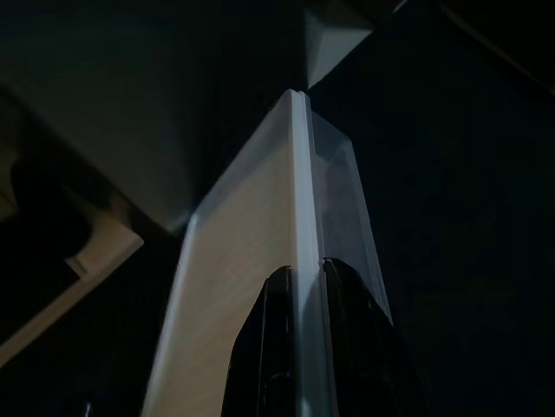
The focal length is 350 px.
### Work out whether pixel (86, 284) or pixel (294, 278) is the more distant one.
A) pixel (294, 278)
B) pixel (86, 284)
B)

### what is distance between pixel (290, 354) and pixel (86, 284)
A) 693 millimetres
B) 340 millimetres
A)

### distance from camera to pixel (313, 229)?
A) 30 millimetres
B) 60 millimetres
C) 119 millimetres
C)

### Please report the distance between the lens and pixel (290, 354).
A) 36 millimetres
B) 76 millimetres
B)

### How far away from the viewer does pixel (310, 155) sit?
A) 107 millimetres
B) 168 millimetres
B)

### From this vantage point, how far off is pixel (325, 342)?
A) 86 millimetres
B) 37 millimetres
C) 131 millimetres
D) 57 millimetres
A)

